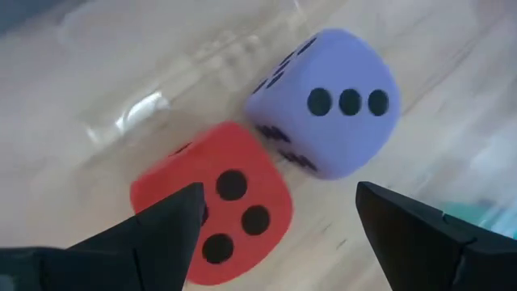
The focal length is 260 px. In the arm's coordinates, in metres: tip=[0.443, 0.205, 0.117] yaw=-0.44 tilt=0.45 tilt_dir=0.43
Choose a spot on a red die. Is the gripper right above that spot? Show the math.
Red die: pixel (223, 160)
Spot straight below the gripper: (258, 181)
Offset right in the picture ≈ -0.019 m
Offset up in the picture ≈ 0.012 m
Picture right, in the arm's axes = (cos(yaw), sin(yaw)) = (cos(-0.44), sin(-0.44)) = (0.905, -0.426)
Picture up, in the arm's axes = (-sin(yaw), cos(yaw)) = (0.426, 0.905)
Move = offset right × picture right + offset up × picture up = -0.019 × (0.905, -0.426) + 0.012 × (0.426, 0.905) = (-0.012, 0.019) m
Target = tip + move = (0.443, 0.205) + (-0.012, 0.019) = (0.431, 0.224) m
Length of the move = √((-0.012)² + 0.019²) = 0.022 m
Lined up (within 0.02 m)? 0.022 ≥ 0.02, so no
